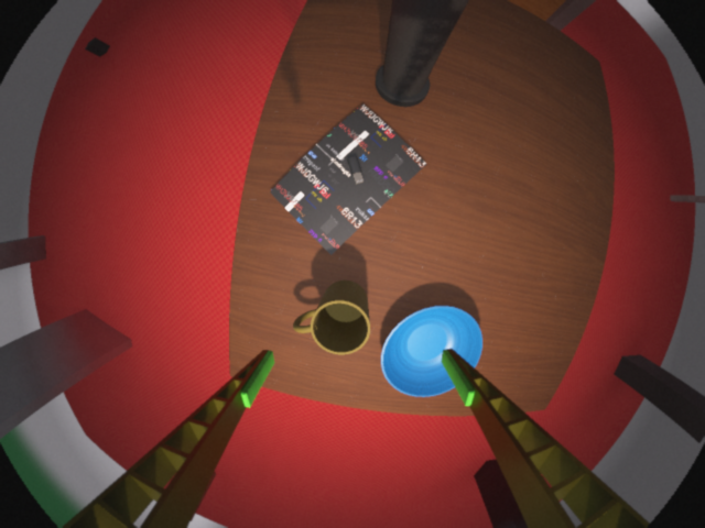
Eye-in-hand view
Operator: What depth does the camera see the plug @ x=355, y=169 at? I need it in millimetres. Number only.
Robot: 338
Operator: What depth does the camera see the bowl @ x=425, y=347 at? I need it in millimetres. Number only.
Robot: 402
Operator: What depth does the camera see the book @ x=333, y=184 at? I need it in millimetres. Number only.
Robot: 353
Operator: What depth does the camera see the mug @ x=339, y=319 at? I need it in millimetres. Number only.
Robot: 398
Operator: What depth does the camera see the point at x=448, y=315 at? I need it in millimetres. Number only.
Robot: 374
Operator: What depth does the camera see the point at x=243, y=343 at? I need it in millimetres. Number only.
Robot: 419
